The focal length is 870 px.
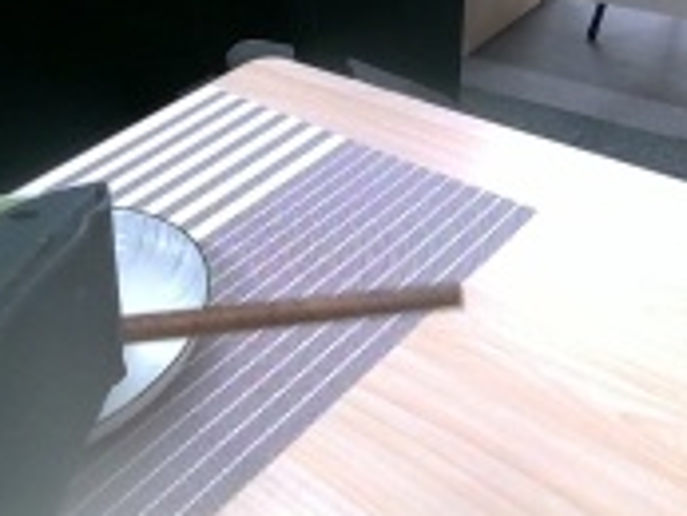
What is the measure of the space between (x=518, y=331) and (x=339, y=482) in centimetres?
11.8

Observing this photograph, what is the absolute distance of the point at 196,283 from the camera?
1.471 ft

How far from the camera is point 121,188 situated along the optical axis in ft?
1.88

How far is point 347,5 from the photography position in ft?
5.50

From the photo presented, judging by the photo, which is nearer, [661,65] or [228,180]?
[228,180]

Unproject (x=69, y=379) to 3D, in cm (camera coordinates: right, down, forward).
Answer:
(-2.7, 1.2, 8.6)

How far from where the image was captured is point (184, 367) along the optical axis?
17.20 inches

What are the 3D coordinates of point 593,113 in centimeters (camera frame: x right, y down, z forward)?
(53.5, -31.1, 181.0)

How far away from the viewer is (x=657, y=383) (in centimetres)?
39.0

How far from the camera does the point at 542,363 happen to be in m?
0.41

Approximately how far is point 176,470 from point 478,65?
5.867ft

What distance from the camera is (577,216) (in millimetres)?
490

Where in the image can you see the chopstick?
(303,307)

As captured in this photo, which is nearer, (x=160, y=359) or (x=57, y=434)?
(x=57, y=434)

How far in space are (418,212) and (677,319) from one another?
0.16 meters

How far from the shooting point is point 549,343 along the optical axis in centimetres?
41.8

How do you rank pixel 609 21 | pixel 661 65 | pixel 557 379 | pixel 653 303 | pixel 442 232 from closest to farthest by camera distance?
pixel 557 379, pixel 653 303, pixel 442 232, pixel 661 65, pixel 609 21

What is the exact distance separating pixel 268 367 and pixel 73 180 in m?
0.24
